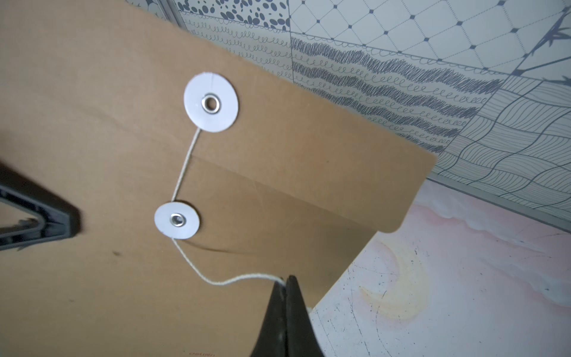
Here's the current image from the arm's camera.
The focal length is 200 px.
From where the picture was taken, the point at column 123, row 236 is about five inches away.
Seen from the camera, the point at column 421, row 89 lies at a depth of sixteen inches.
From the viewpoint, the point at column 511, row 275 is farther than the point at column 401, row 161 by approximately twelve inches.
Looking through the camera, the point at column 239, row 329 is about six inches away.
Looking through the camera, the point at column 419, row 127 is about nineteen inches away.
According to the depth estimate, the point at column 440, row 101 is sixteen inches from the camera.
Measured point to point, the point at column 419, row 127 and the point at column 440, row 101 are three inches apart.
